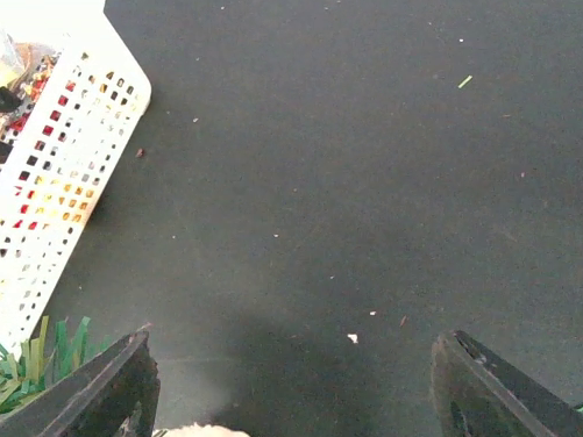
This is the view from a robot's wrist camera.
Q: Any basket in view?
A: yes
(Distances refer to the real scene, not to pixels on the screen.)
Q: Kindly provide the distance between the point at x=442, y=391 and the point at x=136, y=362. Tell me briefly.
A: I'd say 2.3 in.
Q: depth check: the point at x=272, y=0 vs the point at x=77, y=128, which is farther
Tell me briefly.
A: The point at x=272, y=0.
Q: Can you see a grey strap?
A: no
